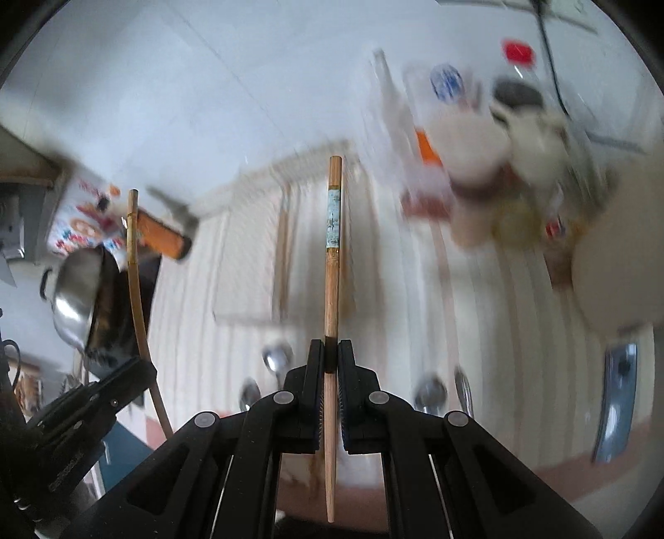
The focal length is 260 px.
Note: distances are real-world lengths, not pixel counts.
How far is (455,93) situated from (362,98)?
0.12 metres

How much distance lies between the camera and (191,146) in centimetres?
32.1

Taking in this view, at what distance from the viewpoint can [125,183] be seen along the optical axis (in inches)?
14.49

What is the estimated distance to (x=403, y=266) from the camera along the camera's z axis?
0.31 metres

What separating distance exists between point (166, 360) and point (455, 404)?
0.51m

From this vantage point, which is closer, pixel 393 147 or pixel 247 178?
pixel 393 147

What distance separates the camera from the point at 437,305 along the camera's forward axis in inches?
11.00

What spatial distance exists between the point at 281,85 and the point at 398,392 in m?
0.39

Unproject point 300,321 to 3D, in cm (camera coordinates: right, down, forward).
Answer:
(-4.1, 5.3, 34.1)

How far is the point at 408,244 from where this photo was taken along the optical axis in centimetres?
31.6

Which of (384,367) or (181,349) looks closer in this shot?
(384,367)

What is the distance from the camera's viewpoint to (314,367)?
0.295ft

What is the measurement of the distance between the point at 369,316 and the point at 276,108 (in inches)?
11.74

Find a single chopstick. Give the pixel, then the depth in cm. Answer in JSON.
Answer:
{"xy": [332, 265], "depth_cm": 13.8}

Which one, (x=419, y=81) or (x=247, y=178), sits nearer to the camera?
(x=419, y=81)

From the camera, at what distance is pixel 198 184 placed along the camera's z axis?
41.5 cm

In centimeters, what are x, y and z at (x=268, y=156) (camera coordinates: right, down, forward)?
(-9.9, -20.1, 36.8)

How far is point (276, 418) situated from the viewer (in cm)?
6.3
